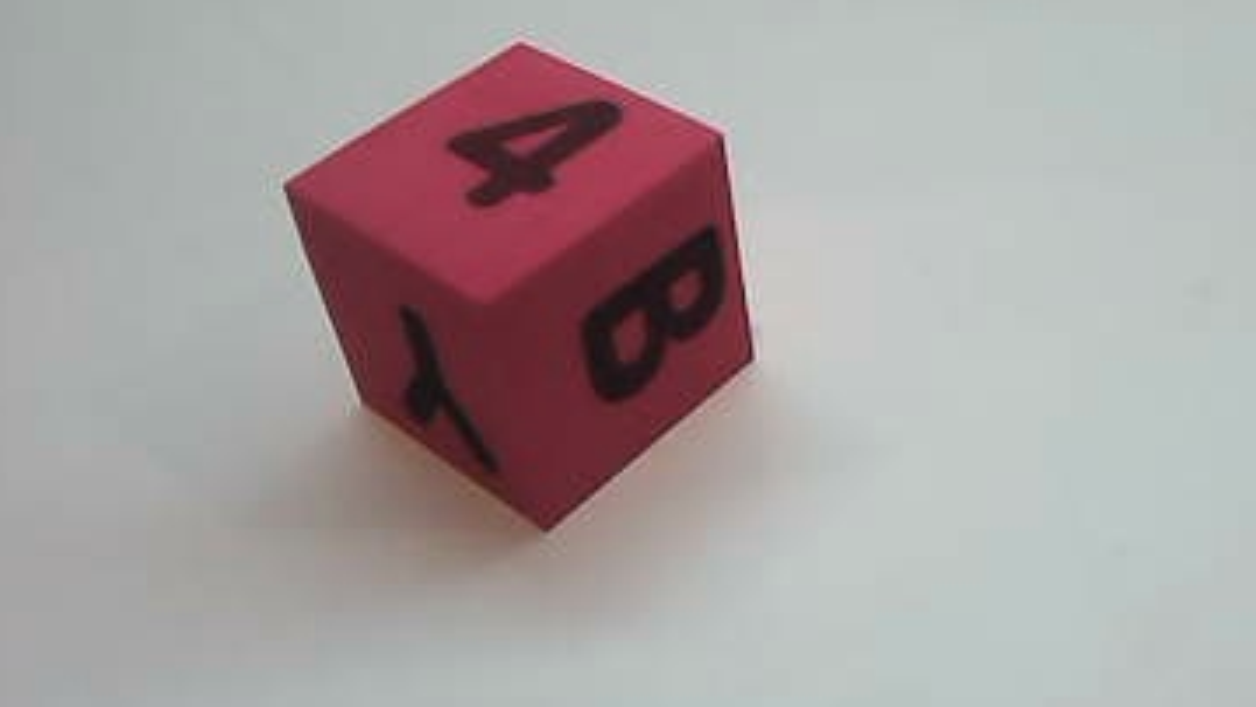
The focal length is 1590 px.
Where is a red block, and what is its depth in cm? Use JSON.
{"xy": [519, 246], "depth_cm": 23.7}
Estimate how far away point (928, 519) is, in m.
0.254
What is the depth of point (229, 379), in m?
0.294
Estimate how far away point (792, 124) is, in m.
0.342
